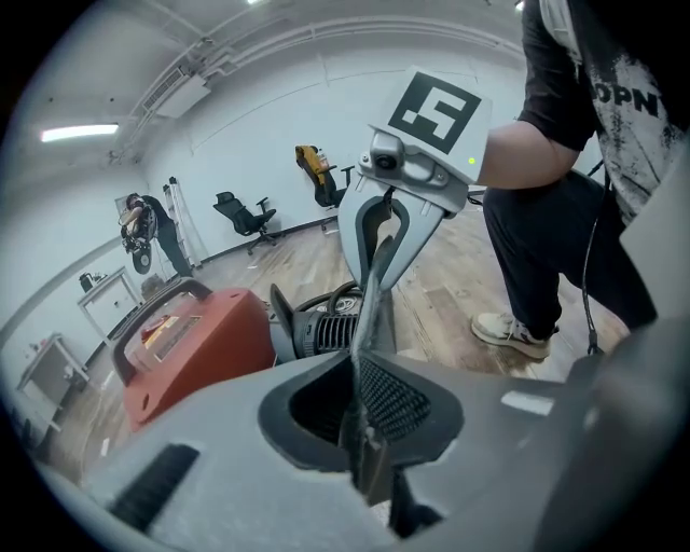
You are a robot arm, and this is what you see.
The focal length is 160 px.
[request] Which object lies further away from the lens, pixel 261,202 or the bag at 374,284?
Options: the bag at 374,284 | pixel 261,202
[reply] pixel 261,202
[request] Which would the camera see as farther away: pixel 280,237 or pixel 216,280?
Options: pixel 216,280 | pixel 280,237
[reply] pixel 280,237
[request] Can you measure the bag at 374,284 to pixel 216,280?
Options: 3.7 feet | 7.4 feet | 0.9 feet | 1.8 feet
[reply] 7.4 feet
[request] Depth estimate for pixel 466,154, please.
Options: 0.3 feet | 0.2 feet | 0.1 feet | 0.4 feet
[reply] 0.3 feet
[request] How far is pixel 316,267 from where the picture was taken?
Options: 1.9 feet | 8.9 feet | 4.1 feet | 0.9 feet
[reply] 4.1 feet
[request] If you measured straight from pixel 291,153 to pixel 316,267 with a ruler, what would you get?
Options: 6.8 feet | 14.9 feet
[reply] 6.8 feet
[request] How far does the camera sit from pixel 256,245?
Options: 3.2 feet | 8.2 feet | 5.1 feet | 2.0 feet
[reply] 8.2 feet
